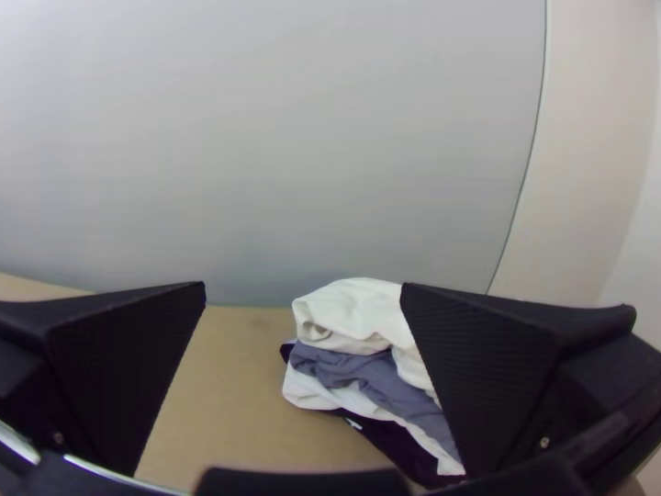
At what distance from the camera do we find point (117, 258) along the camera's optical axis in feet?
1.643

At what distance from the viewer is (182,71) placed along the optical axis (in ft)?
1.255

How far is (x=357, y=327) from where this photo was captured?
306mm

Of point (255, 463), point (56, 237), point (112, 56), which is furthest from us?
point (56, 237)

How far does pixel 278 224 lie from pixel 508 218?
21.59 inches

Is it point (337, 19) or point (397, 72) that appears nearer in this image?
point (337, 19)

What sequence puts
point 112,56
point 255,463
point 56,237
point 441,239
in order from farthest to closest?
point 441,239, point 56,237, point 112,56, point 255,463

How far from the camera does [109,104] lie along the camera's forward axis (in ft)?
1.219

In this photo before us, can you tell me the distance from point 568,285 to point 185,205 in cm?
117.9

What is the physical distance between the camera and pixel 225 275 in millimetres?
569

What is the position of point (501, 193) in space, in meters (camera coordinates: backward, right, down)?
(-0.647, 0.399, -0.115)

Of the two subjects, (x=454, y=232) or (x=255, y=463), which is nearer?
(x=255, y=463)

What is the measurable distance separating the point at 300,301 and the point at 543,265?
82.5 cm

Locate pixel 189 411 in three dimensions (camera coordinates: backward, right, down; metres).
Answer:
(-0.344, -0.176, 0.220)

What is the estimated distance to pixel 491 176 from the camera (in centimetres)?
61.8

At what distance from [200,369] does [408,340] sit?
0.304 meters

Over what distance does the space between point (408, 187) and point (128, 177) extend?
50.5 cm

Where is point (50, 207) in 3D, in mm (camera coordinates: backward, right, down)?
(-416, -526, -58)

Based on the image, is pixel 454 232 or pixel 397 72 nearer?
pixel 397 72

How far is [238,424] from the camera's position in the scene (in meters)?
0.344

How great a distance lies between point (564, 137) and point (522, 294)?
0.477 m

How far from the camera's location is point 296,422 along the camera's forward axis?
14.40 inches

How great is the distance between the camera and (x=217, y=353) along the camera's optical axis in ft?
1.460
